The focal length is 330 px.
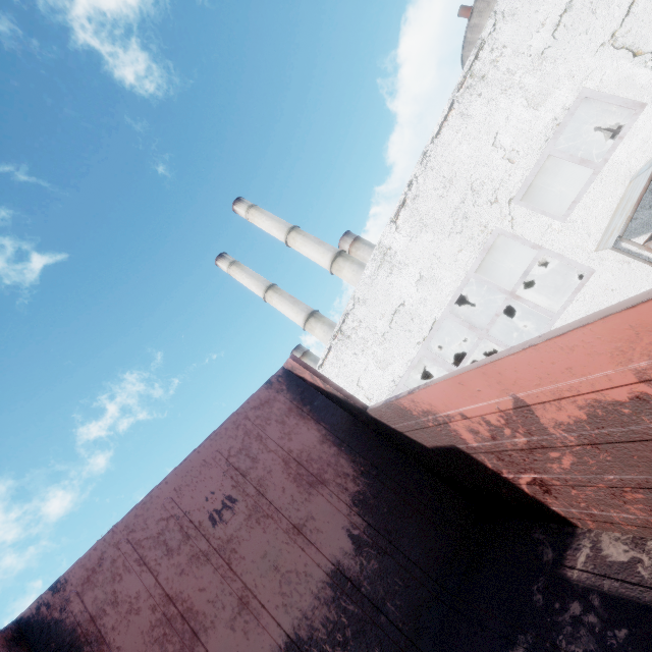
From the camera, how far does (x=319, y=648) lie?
2395 millimetres

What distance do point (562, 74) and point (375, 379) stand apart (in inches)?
362

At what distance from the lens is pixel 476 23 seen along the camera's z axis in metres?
79.1

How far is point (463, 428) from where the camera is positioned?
238cm

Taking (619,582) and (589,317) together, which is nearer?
(589,317)

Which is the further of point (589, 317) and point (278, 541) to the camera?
point (278, 541)

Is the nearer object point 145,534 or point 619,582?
point 619,582

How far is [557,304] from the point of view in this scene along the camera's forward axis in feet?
46.1

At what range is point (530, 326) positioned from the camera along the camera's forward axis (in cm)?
2288

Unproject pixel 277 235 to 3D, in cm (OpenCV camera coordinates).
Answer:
(-524, -977, 3531)

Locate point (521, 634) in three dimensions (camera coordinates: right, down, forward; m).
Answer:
(1.20, 1.89, 2.00)

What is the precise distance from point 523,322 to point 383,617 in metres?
26.3

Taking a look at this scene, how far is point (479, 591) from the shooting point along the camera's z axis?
2.43 m

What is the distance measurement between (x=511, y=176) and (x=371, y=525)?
893cm

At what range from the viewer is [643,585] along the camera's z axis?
5.67ft

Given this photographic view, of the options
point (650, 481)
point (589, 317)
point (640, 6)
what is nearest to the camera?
point (589, 317)

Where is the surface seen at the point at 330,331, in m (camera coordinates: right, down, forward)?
(0.47, 0.58, 33.53)

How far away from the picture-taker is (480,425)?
2.23 metres

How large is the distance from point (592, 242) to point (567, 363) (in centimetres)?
838

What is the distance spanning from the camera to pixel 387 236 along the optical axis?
10.1 metres

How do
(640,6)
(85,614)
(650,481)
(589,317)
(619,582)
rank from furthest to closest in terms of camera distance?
(640,6)
(85,614)
(619,582)
(650,481)
(589,317)

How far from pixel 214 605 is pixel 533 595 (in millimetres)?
2304

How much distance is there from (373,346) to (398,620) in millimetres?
8551
